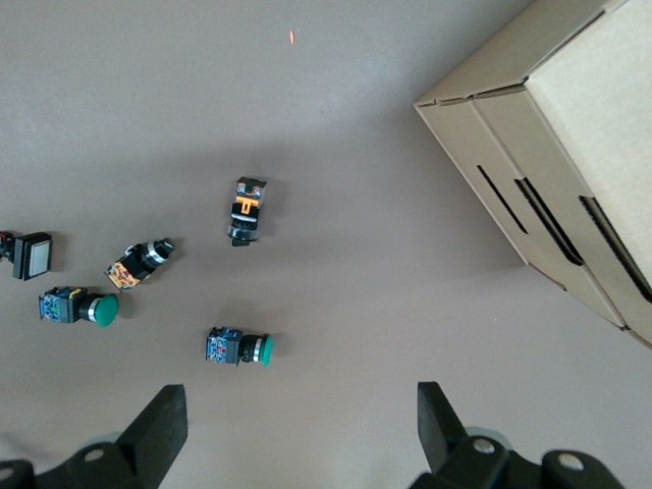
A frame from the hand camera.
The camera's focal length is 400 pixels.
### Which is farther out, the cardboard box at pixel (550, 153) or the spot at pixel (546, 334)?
the spot at pixel (546, 334)

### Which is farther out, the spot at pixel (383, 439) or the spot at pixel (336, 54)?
the spot at pixel (383, 439)

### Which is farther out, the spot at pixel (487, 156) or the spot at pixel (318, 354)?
the spot at pixel (318, 354)

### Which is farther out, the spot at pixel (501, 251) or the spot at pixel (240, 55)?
the spot at pixel (501, 251)

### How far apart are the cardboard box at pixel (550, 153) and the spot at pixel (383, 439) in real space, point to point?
18.9 in

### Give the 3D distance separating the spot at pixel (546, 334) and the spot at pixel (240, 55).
20.0 in

